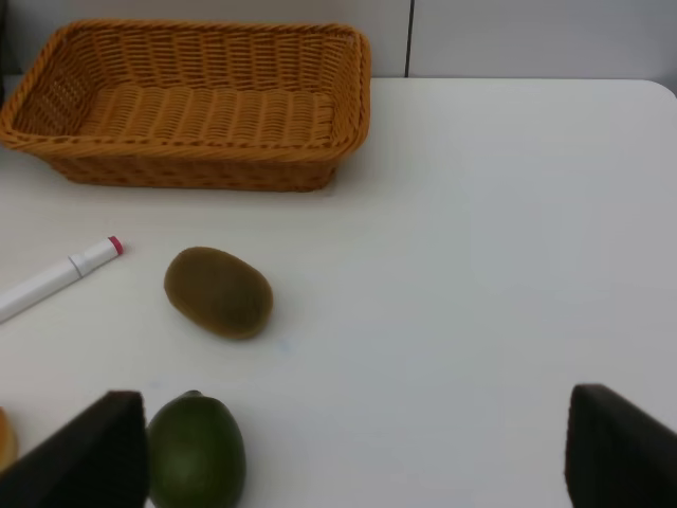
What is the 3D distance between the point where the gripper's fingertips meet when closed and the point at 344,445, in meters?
0.29

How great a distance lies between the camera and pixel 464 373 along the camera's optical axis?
0.44 m

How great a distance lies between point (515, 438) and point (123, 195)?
0.36m

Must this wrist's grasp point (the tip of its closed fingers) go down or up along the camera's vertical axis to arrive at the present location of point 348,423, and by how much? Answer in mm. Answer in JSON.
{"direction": "down", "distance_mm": 77}

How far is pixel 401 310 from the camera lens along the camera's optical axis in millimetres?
470

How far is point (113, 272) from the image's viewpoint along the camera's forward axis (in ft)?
1.60

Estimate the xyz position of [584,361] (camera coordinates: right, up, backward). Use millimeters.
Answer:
(166, -73, -444)

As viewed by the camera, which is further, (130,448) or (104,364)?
(104,364)

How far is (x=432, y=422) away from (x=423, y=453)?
2.2 centimetres

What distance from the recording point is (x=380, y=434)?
40.5cm

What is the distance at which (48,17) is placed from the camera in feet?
2.08

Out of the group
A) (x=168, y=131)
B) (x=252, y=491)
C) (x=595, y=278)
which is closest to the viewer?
(x=252, y=491)

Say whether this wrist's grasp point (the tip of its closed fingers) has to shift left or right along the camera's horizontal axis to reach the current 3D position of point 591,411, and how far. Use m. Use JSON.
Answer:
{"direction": "right", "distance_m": 0.039}

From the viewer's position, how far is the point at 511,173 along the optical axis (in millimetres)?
573

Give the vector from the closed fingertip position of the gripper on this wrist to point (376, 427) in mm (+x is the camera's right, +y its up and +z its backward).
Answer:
(20, -79, -288)

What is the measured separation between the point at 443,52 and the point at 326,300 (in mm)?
315

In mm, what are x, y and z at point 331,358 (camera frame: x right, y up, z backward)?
(-6, -71, -442)

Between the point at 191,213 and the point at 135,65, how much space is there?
198 mm

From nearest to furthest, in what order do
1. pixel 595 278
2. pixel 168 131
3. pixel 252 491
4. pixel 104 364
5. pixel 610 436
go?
pixel 610 436 → pixel 252 491 → pixel 104 364 → pixel 595 278 → pixel 168 131

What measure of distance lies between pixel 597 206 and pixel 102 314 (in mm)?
403

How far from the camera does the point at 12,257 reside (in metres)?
0.49

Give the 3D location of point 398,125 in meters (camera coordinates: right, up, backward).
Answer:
(0.055, 0.124, -0.618)

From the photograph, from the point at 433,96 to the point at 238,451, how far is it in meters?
0.43

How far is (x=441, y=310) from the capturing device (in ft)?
1.54

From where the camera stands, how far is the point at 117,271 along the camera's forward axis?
1.603ft

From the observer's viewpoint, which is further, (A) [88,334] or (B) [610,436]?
(A) [88,334]

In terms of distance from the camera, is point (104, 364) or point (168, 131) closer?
point (104, 364)
